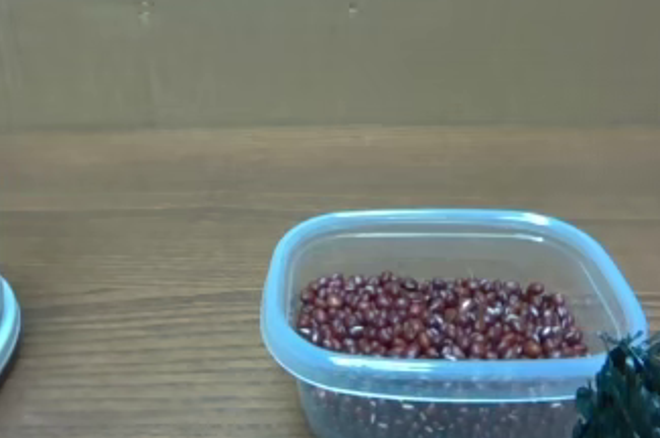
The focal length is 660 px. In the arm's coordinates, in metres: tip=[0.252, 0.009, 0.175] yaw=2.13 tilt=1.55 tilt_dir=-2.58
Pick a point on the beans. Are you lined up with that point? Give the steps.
Beans: pixel (437, 317)
Going straight down, the gripper lands: below the image
Error right in the image ≈ 0.067 m
Error up in the image ≈ 0.173 m
Image right, in the arm's axes = (cos(yaw), sin(yaw)) = (cos(2.13), sin(2.13)) = (-0.531, 0.848)
Image up, in the arm's axes = (-sin(yaw), cos(yaw)) = (-0.848, -0.531)
Move = error right * image right + error up * image up = 0.067 * (-0.531, 0.848) + 0.173 * (-0.848, -0.531) = (-0.182, -0.035) m
Target = tip + move = (0.252, 0.009) + (-0.182, -0.035) = (0.070, -0.026) m
Distance to move = sqrt((-0.182)^2 + (-0.035)^2) = 0.185 m
Lined up (within 0.02 m)? 0.185 >= 0.02, so no
